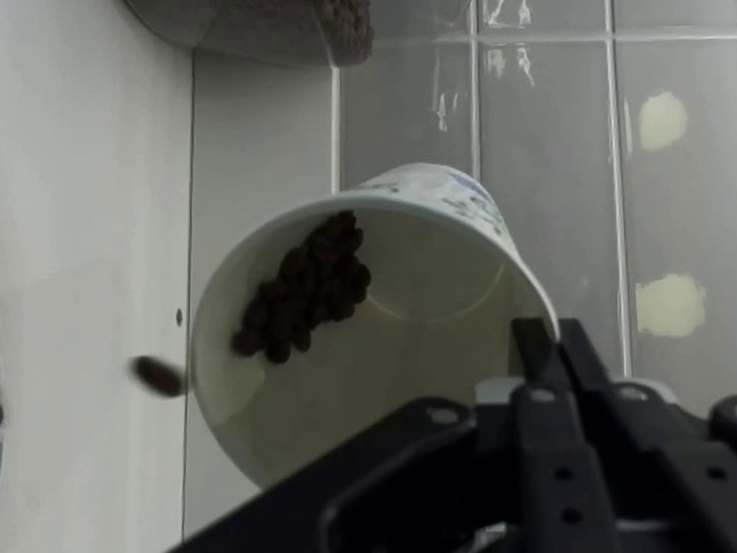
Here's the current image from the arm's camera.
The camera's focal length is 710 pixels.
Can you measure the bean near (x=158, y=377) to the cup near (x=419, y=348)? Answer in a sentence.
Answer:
The direct distance between the bean near (x=158, y=377) and the cup near (x=419, y=348) works out to 24.9cm.
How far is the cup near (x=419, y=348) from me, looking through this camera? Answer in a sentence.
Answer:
The camera is separated from the cup near (x=419, y=348) by 22.5cm.
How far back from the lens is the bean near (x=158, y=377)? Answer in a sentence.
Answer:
The bean near (x=158, y=377) has a depth from the camera of 42.7cm.
